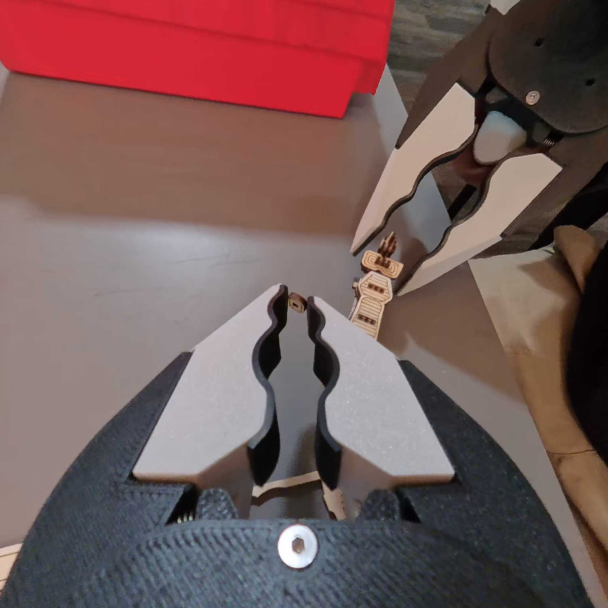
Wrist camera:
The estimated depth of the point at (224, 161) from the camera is 25.6 cm.
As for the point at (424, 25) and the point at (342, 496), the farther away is the point at (424, 25).
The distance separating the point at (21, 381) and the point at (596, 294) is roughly 43.5 cm.
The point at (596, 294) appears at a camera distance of 30.0 cm.
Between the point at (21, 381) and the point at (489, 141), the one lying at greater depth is the point at (489, 141).
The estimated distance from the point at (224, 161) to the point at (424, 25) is 270.1 cm.
